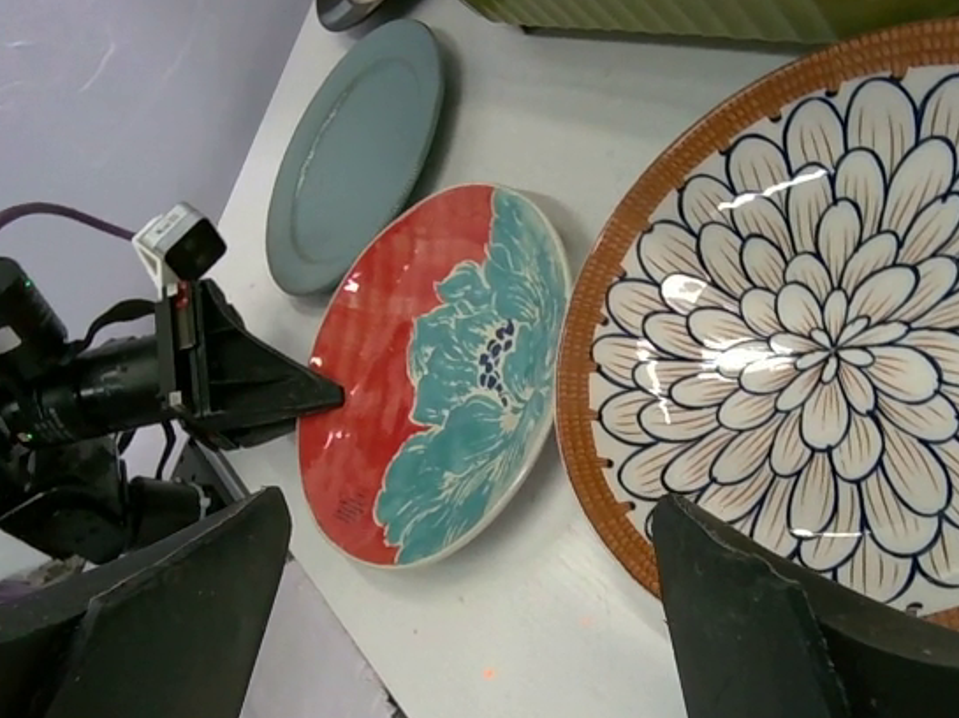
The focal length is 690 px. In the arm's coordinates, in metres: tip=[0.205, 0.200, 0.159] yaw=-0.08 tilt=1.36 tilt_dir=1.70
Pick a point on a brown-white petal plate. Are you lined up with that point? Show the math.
Brown-white petal plate: at (833, 333)
Going straight down, the gripper lands at: (756, 588)
Error right in the picture: about 0.042 m
Error up in the picture: about 0.085 m
Picture right, in the arm's axes = (cos(yaw), sin(yaw)) = (cos(-0.08), sin(-0.08)) = (0.997, -0.080)
Picture up, in the arm's axes = (-sin(yaw), cos(yaw)) = (0.080, 0.997)
Move = error right * picture right + error up * picture up = 0.042 * (0.997, -0.080) + 0.085 * (0.080, 0.997) = (0.049, 0.081) m
Target = tip + move = (0.205, 0.200) + (0.049, 0.081) = (0.254, 0.281) m
Length of the move = sqrt(0.049^2 + 0.081^2) = 0.095 m
Lined up (within 0.02 m)? 0.095 >= 0.02, so no
